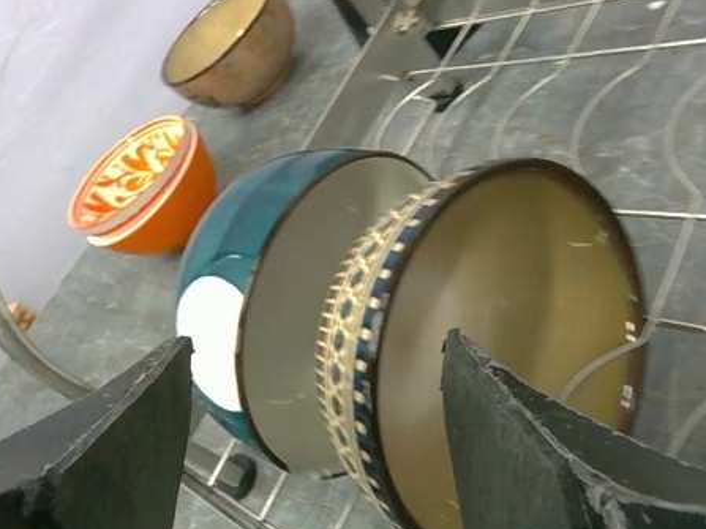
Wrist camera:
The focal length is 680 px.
**Question:** What depth would a depth sensor at the camera report for point (616, 183)? Reply in plain English.
**Answer:** I'd say 12.6 in.

**Question:** I'm trying to figure out if point (272, 16) or point (332, 375) is closer to the camera. Which? Reply in plain English.
**Answer:** Point (332, 375) is nearer.

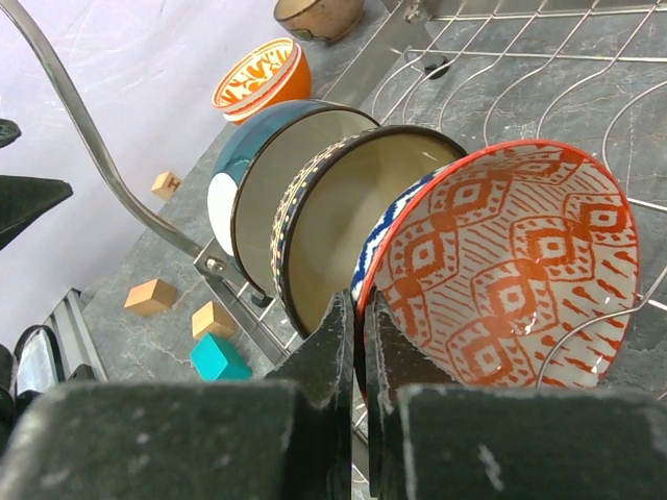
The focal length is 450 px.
**Question:** What depth would a depth sensor at the camera report for point (281, 142)? Reply in plain English.
**Answer:** I'd say 8.5 in.

**Question:** I'm trying to figure out if point (73, 298) or point (350, 373) is closer to the camera. Which? Reply in plain English.
**Answer:** Point (350, 373) is nearer.

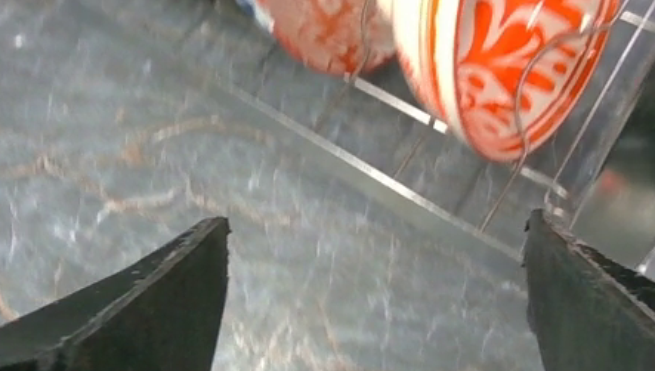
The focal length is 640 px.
**Question:** What depth would a depth sensor at the camera report for point (333, 14)? Reply in plain English.
**Answer:** I'd say 9.0 in.

**Question:** I'm trying to figure out if point (105, 126) or point (546, 49) is closer to the camera. Which? Reply in plain English.
**Answer:** Point (546, 49) is nearer.

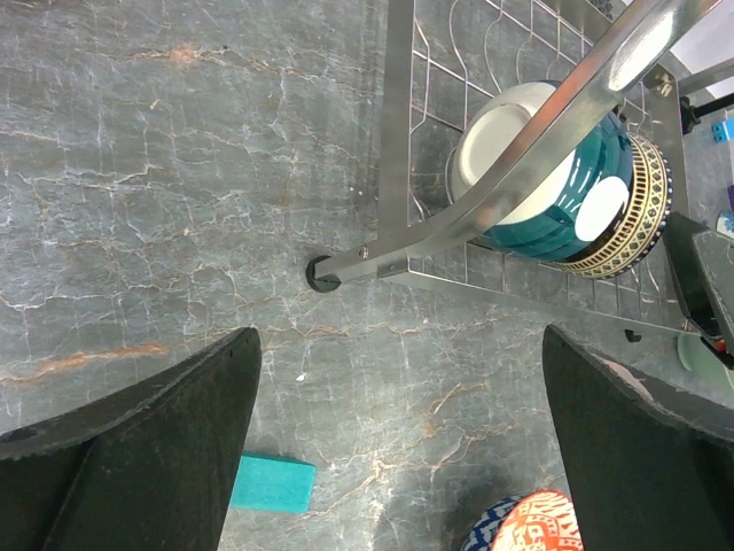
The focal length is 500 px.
**Question:** What depth would a depth sensor at the camera report for point (708, 289)? Reply in plain English.
**Answer:** I'd say 10.7 in.

**Question:** I'm trying to figure out if point (330, 84) or point (710, 372) is closer to the camera. Which? Reply in plain English.
**Answer:** Point (330, 84) is nearer.

